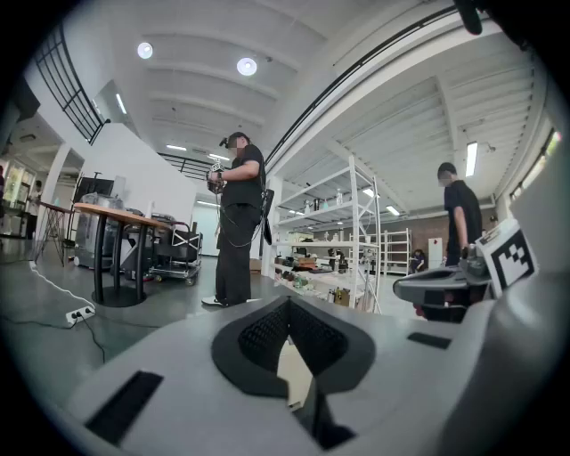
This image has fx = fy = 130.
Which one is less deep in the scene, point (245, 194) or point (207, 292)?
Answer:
point (245, 194)
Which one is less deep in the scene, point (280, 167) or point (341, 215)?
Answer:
point (341, 215)
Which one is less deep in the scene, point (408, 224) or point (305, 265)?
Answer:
point (305, 265)
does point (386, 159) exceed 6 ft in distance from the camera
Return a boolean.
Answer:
true
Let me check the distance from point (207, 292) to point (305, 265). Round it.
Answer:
5 ft
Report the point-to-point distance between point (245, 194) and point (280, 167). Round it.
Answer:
7 ft
